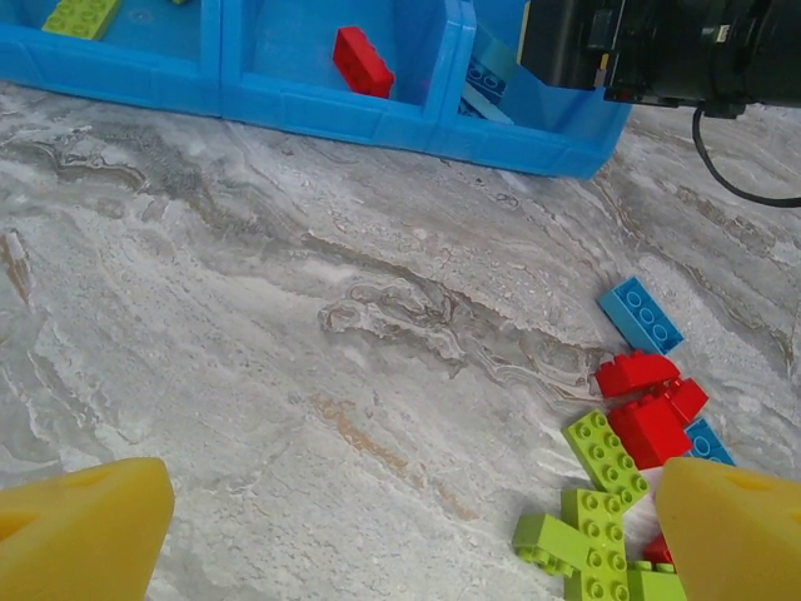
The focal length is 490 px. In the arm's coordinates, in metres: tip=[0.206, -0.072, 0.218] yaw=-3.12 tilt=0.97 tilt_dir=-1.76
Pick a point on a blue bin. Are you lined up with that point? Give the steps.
Blue bin: at (157, 56)
Going straight down, the gripper lands at: (303, 535)
Error right in the picture ≈ -0.128 m
Error up in the picture ≈ 0.273 m
Picture right, in the arm's axes = (cos(yaw), sin(yaw)) = (cos(-3.12), sin(-3.12)) = (-1.000, -0.022)
Picture up, in the arm's axes = (-sin(yaw), cos(yaw)) = (0.022, -1.000)
Move = error right × picture right + error up × picture up = -0.128 × (-1.000, -0.022) + 0.273 × (0.022, -1.000) = (0.134, -0.270) m
New position = tip + move = (0.206, -0.072) + (0.134, -0.270) = (0.340, -0.342) m
Distance to move = √(0.134² + (-0.270)²) = 0.301 m
Lined up (within 0.02 m)? 0.301 ≥ 0.02, so no
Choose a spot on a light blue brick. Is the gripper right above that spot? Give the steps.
Light blue brick: at (630, 306)
Going straight down, the gripper lands at: (303, 535)
Error right in the picture ≈ 0.236 m
Error up in the picture ≈ 0.167 m
Picture right, in the arm's axes = (cos(yaw), sin(yaw)) = (cos(-3.12), sin(-3.12)) = (-1.000, -0.022)
Picture up, in the arm's axes = (-sin(yaw), cos(yaw)) = (0.022, -1.000)
Move = error right × picture right + error up × picture up = 0.236 × (-1.000, -0.022) + 0.167 × (0.022, -1.000) = (-0.232, -0.172) m
New position = tip + move = (0.206, -0.072) + (-0.232, -0.172) = (-0.026, -0.244) m
Distance to move = √((-0.232)² + (-0.172)²) = 0.289 m
Lined up (within 0.02 m)? 0.289 ≥ 0.02, so no
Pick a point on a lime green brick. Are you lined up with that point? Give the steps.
Lime green brick: at (593, 441)
Going straight down, the gripper lands at: (303, 535)
Error right in the picture ≈ 0.190 m
Error up in the picture ≈ 0.062 m
Picture right, in the arm's axes = (cos(yaw), sin(yaw)) = (cos(-3.12), sin(-3.12)) = (-1.000, -0.022)
Picture up, in the arm's axes = (-sin(yaw), cos(yaw)) = (0.022, -1.000)
Move = error right × picture right + error up × picture up = 0.190 × (-1.000, -0.022) + 0.062 × (0.022, -1.000) = (-0.189, -0.066) m
New position = tip + move = (0.206, -0.072) + (-0.189, -0.066) = (0.017, -0.138) m
Distance to move = √((-0.189)² + (-0.066)²) = 0.200 m
Lined up (within 0.02 m)? 0.200 ≥ 0.02, so no
